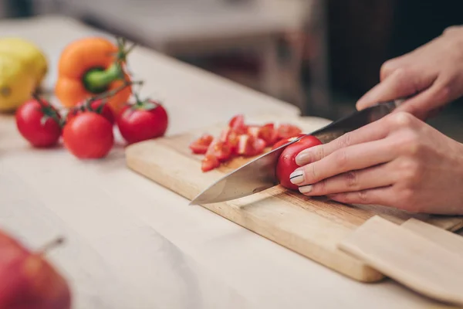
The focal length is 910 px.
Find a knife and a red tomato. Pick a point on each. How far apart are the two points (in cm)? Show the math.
Knife: pixel (267, 161), depth ~ 85.6 cm
Red tomato: pixel (290, 160), depth ~ 85.1 cm
Difference across the image ~ 2.1 cm
Depth difference = 85.6 - 85.1 = 0.5 cm
Distance = sqrt(difference across the image**2 + depth difference**2) = sqrt(2.1**2 + 0.5**2) = 2.2 cm
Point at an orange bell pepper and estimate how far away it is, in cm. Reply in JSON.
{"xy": [92, 72], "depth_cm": 112.4}
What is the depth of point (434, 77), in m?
0.983
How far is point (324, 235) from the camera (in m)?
0.785
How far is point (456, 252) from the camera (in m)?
0.750
